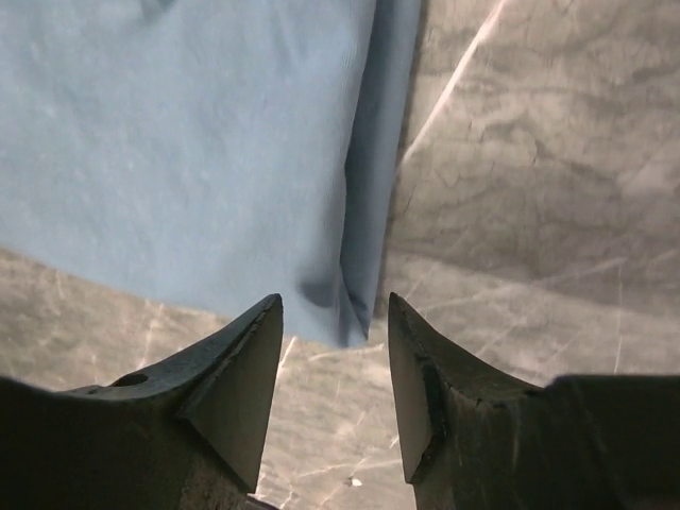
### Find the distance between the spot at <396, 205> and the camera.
approx. 16.4 cm

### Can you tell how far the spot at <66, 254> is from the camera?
approx. 25.0 cm

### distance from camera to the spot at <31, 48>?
approx. 18.7 cm

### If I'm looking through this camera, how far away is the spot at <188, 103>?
approx. 17.2 cm

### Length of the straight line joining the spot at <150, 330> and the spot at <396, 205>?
approx. 18.6 cm

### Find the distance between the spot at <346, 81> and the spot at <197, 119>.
approx. 7.1 cm

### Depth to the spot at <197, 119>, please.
approx. 17.4 cm

